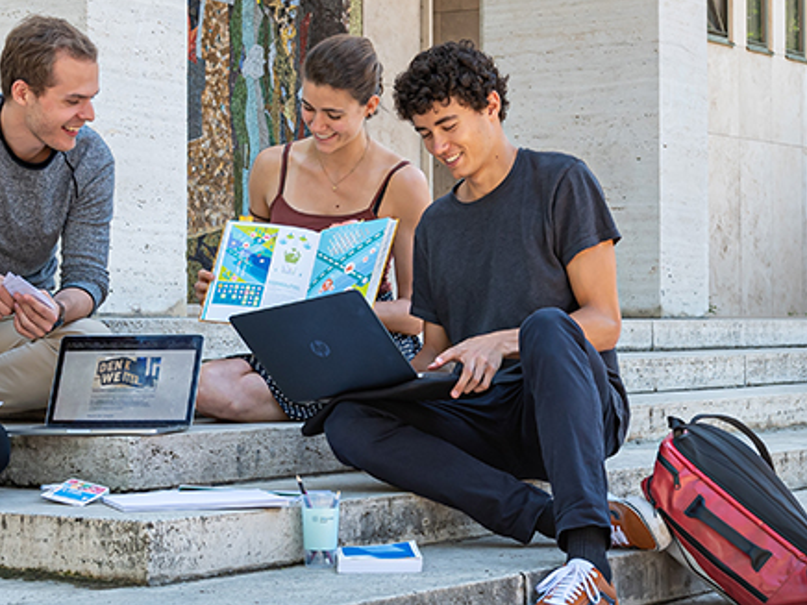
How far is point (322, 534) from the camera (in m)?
3.986
